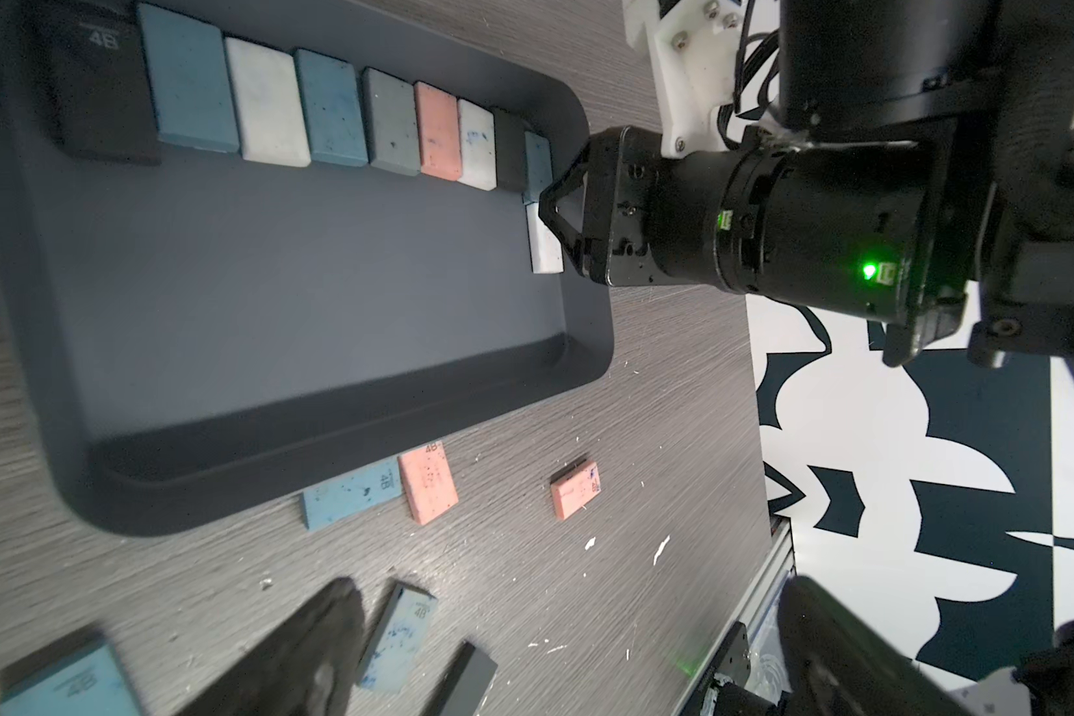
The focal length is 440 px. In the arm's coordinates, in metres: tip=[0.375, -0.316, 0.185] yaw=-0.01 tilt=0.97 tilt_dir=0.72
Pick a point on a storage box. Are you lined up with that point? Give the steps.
Storage box: pixel (305, 448)
Spot straight below the gripper: (315, 503)
Offset right in the picture ≈ -0.005 m
Offset up in the picture ≈ 0.023 m
Picture right, in the arm's axes = (cos(yaw), sin(yaw)) = (cos(-0.01), sin(-0.01)) = (1.000, -0.010)
Picture up, in the arm's axes = (-sin(yaw), cos(yaw)) = (0.010, 1.000)
Move = offset right × picture right + offset up × picture up = -0.005 × (1.000, -0.010) + 0.023 × (0.010, 1.000) = (-0.005, 0.023) m
Goal = tip + move = (0.375, -0.316) + (-0.005, 0.023) = (0.370, -0.293) m
Distance to move = √((-0.005)² + 0.023²) = 0.024 m
Lined up (within 0.02 m)? 0.024 ≥ 0.02, so no
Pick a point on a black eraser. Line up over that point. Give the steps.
Black eraser: pixel (106, 91)
Spot straight below the gripper: (315, 503)
Offset right in the picture ≈ -0.077 m
Offset up in the picture ≈ 0.144 m
Picture right, in the arm's axes = (cos(yaw), sin(yaw)) = (cos(-0.01), sin(-0.01)) = (1.000, -0.010)
Picture up, in the arm's axes = (-sin(yaw), cos(yaw)) = (0.010, 1.000)
Move = offset right × picture right + offset up × picture up = -0.077 × (1.000, -0.010) + 0.144 × (0.010, 1.000) = (-0.076, 0.145) m
Goal = tip + move = (0.375, -0.316) + (-0.076, 0.145) = (0.299, -0.171) m
Distance to move = √((-0.076)² + 0.145²) = 0.164 m
Lined up to begin with (within 0.02 m)? 0.164 ≥ 0.02, so no
